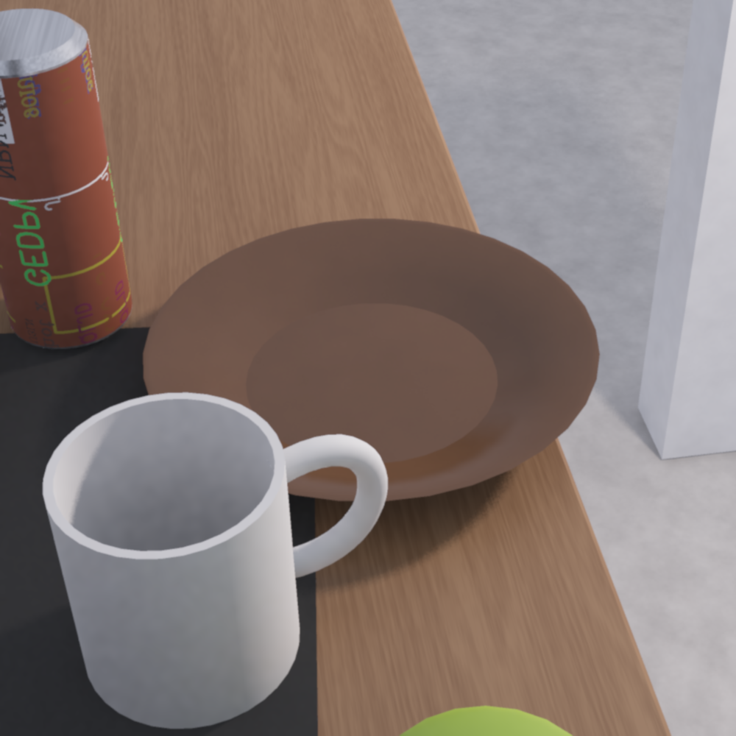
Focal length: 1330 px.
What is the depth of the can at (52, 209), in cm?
53.6
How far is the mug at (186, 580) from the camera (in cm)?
41.5
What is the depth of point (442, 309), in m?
0.576
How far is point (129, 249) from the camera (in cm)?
62.9
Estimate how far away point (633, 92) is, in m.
2.648
